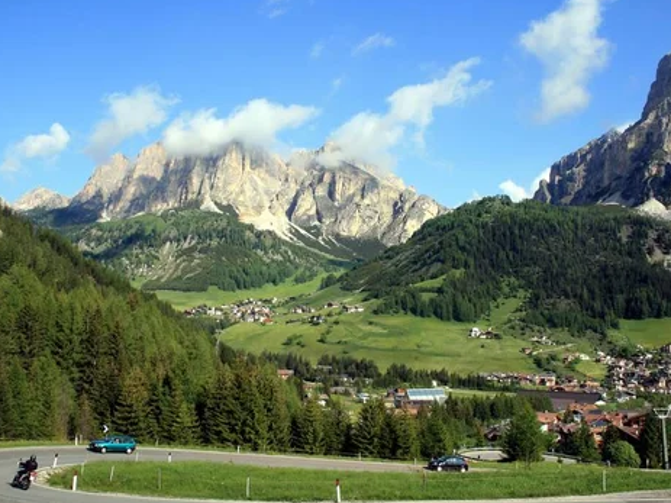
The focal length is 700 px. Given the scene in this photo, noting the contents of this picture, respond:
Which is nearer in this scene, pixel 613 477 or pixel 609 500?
pixel 609 500

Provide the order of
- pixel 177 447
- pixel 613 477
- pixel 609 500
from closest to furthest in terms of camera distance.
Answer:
pixel 609 500, pixel 613 477, pixel 177 447

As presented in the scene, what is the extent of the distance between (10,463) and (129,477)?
13.7m

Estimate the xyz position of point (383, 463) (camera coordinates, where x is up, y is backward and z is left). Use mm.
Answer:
(-21308, -69910, -4804)

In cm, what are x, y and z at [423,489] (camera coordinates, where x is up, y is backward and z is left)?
(-1414, -4132, -525)

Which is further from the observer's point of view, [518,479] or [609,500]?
[518,479]

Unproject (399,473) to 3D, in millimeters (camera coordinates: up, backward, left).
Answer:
(-17724, -55509, -5087)

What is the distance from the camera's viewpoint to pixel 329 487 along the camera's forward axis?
42.3 meters

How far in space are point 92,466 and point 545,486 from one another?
31.8 m

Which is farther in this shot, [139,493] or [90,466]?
[90,466]

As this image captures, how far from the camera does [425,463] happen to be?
252 ft

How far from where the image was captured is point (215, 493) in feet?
134

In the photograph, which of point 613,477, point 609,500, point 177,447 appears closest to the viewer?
point 609,500

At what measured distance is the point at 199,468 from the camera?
170 ft

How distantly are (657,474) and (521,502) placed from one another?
16.5m

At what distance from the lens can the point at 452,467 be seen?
2573 inches

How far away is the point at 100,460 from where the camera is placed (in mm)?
56436

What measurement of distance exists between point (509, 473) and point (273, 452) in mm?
30598

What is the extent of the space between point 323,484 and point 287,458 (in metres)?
24.4

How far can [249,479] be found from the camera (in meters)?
46.4

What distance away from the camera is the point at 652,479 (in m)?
44.5

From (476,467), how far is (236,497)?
3998 centimetres

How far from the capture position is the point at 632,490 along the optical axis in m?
40.7
